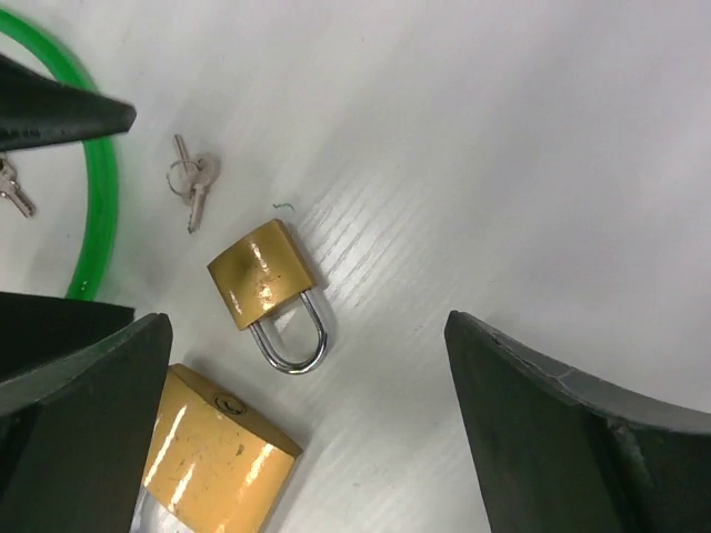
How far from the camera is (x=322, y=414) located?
19.1 centimetres

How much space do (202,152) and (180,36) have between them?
0.058 m

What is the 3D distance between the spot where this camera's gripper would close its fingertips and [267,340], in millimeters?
55

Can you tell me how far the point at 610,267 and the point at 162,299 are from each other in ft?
0.589

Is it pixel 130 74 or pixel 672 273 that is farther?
pixel 130 74

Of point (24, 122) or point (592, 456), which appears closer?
point (592, 456)

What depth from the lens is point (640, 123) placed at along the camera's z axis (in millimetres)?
166

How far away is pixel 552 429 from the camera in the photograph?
8.8 centimetres

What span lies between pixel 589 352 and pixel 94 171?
0.219 meters

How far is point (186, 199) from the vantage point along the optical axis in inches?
8.36

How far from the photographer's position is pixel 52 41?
0.239m

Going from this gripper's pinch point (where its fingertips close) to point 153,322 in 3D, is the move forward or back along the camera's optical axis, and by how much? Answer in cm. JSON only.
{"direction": "back", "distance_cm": 1.9}

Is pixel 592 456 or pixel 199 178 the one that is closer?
pixel 592 456

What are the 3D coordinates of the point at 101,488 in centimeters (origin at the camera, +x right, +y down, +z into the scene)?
(-5.4, 4.7, 9.6)

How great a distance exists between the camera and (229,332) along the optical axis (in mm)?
204

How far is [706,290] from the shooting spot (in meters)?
0.159

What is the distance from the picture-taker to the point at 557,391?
89 mm

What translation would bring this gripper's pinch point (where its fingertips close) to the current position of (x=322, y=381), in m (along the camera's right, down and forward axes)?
(0.002, 0.029, 0.043)

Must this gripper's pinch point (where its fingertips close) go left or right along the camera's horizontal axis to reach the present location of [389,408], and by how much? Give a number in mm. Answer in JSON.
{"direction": "right", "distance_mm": 27}

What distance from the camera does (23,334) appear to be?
0.585 feet

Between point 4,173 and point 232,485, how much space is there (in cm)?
20.5

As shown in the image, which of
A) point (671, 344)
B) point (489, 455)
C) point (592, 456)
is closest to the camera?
point (592, 456)

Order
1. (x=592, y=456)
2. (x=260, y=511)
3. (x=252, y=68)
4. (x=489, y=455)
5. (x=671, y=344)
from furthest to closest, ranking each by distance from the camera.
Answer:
(x=252, y=68) > (x=260, y=511) > (x=671, y=344) > (x=489, y=455) > (x=592, y=456)

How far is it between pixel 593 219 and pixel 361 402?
0.105m

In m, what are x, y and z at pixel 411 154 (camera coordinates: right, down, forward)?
(0.021, -0.042, 0.186)

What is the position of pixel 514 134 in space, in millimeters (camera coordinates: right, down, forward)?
(56, -47, 176)
